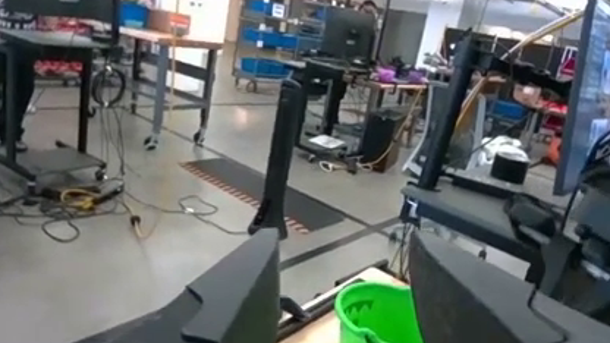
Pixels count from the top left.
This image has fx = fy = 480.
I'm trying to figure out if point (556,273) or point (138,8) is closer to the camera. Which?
Point (556,273)
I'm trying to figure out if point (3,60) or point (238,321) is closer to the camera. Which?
Point (238,321)
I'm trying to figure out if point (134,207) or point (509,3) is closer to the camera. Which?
Point (134,207)
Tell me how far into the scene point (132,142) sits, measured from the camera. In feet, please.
Approximately 14.2 ft
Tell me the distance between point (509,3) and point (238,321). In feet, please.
Approximately 19.8 ft
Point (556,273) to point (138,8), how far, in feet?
Approximately 13.1 ft
